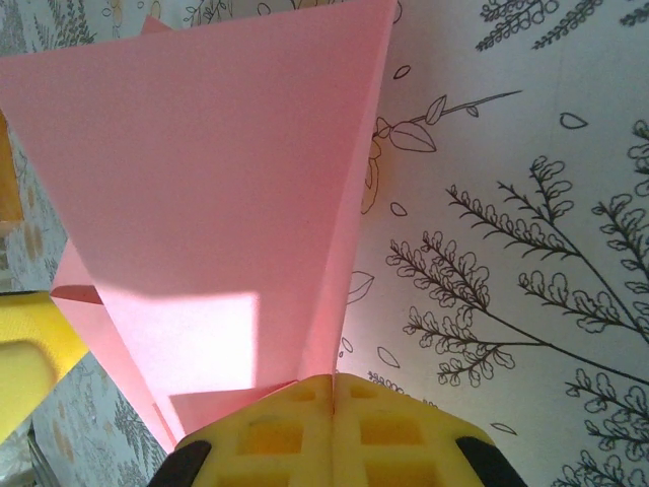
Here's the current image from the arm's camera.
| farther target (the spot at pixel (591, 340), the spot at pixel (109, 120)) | the spot at pixel (109, 120) |
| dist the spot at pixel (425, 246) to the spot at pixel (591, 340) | 35 mm |
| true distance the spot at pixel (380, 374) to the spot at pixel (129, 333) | 68 mm |
